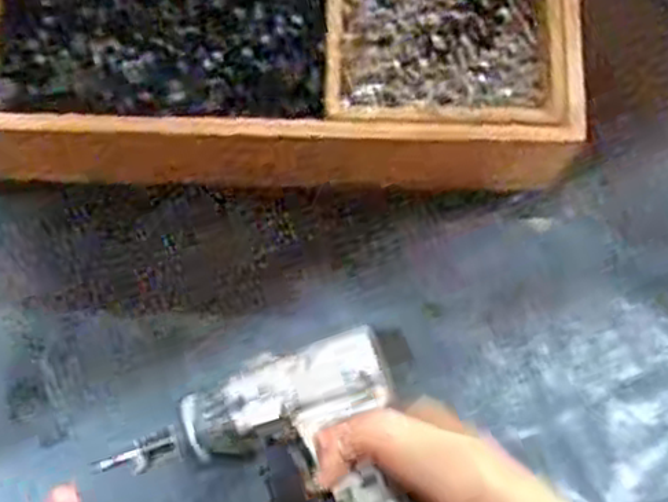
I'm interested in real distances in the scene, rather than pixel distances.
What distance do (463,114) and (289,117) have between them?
10.3cm

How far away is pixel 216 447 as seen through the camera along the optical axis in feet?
1.736

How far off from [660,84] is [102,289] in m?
0.395

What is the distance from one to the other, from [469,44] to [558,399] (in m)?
0.231

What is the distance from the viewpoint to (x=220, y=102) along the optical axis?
0.579m

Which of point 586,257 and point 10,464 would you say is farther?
point 586,257

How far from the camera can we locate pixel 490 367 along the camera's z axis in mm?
605

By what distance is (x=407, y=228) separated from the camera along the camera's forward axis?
0.612 m

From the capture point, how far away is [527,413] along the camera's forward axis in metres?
0.599

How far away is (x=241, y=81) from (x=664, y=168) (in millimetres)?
282

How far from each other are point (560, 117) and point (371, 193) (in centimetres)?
12.8

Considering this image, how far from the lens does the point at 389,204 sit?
61.3 cm

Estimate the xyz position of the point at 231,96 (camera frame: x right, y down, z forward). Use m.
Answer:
(-0.064, -0.094, 0.581)

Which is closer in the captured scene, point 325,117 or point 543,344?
point 325,117

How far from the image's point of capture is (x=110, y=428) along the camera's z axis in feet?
1.864

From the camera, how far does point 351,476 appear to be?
494mm

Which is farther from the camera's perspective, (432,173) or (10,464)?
(432,173)

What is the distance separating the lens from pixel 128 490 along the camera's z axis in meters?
0.551

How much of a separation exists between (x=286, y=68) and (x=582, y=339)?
0.254m

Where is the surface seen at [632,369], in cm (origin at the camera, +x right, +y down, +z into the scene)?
(19.0, 7.6, 59.8)

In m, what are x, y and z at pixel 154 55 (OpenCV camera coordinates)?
(-0.114, -0.123, 0.598)
